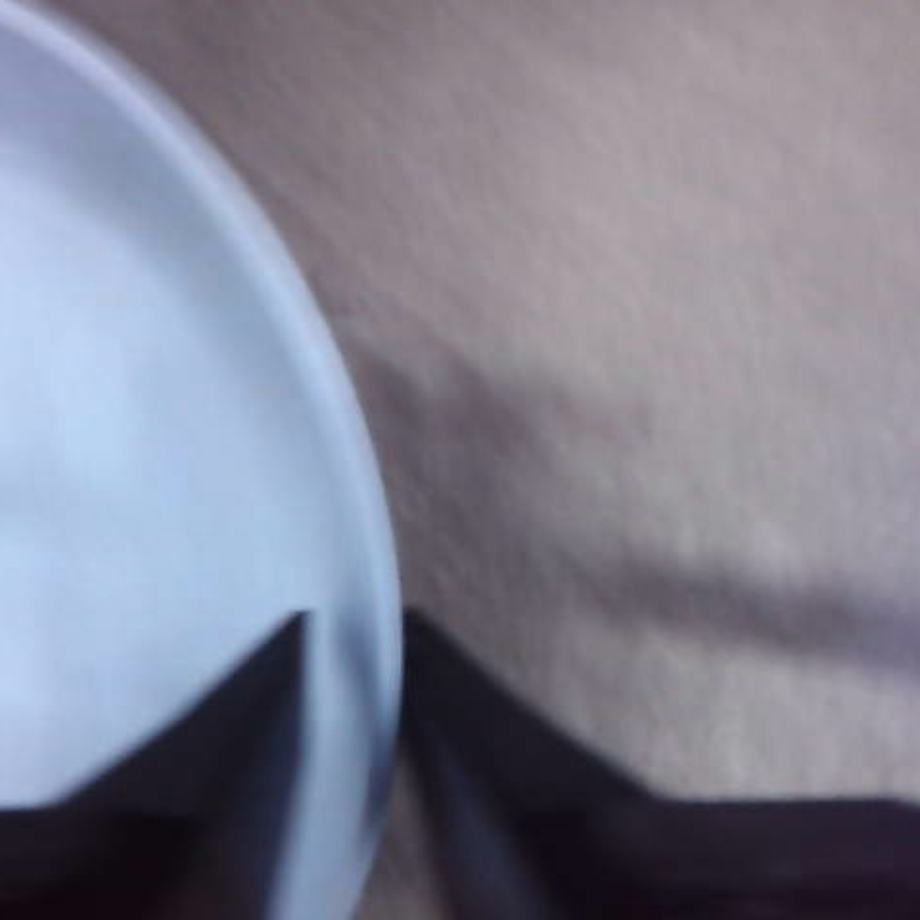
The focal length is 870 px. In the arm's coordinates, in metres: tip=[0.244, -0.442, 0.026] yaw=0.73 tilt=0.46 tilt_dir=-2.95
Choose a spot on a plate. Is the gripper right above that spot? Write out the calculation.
Plate: pixel (54, 459)
Going straight down, the gripper lands at: (360, 632)
Offset right in the image ≈ -0.064 m
Offset up in the image ≈ 0.023 m
Image right, in the arm's axes = (cos(yaw), sin(yaw)) = (cos(0.73), sin(0.73)) = (0.745, 0.667)
Image up, in the arm's axes = (-sin(yaw), cos(yaw)) = (-0.667, 0.745)
Move = offset right × image right + offset up × image up = -0.064 × (0.745, 0.667) + 0.023 × (-0.667, 0.745) = (-0.063, -0.026) m
Target = tip + move = (0.244, -0.442) + (-0.063, -0.026) = (0.181, -0.468) m
Length of the move = √((-0.063)² + (-0.026)²) = 0.068 m
Lined up (within 0.02 m)? 0.068 ≥ 0.02, so no
